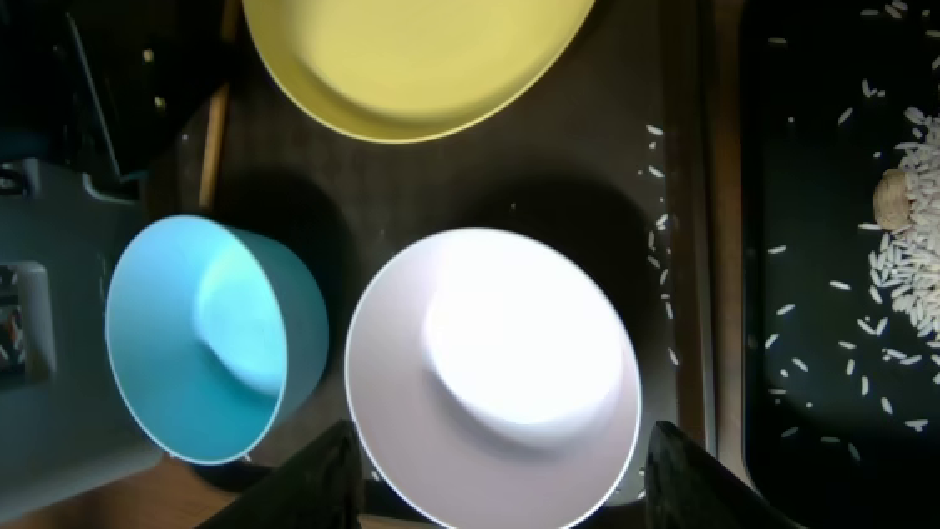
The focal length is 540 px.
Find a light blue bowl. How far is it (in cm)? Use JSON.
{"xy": [214, 304], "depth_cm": 30.5}
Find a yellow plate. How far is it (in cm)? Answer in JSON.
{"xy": [404, 52], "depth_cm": 25.5}
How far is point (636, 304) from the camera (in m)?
0.226
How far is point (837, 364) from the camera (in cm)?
20.1
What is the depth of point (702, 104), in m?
0.211
